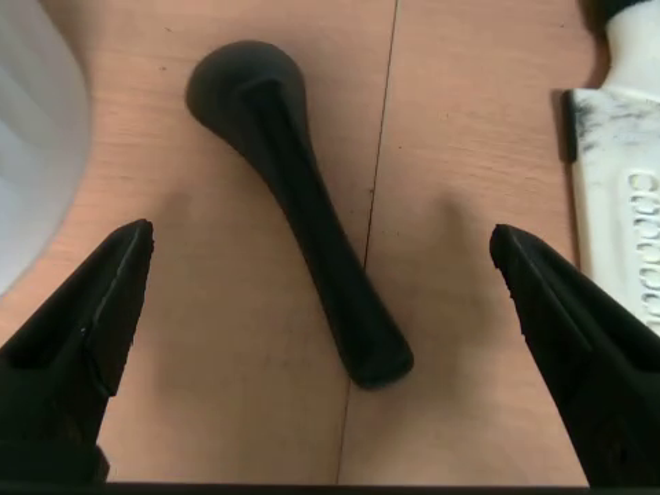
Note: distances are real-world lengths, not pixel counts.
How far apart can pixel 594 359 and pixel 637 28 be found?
16.1 cm

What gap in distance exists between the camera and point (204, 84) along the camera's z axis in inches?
6.41

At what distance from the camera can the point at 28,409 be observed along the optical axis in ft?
0.210

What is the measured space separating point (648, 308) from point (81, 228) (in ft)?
0.664

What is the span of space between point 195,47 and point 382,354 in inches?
5.66

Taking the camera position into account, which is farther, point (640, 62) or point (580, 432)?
point (640, 62)

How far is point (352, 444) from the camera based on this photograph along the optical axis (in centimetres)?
14.7

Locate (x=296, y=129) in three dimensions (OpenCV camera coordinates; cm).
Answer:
(-1.2, -4.2, 15.9)

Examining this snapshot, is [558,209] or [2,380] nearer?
[2,380]

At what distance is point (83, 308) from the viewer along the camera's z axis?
0.086 metres

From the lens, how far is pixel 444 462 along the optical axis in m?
0.148

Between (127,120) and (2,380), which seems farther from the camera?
(127,120)

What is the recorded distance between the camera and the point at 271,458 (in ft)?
0.467

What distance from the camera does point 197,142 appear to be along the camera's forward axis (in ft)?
0.563

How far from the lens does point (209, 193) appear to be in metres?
0.168

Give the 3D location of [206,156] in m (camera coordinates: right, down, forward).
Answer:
(-0.048, -0.035, 0.171)

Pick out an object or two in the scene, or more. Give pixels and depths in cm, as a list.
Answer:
- white knife (638, 193): 17.2 cm
- black spoon (294, 205): 15.5 cm

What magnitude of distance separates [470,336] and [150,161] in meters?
0.136
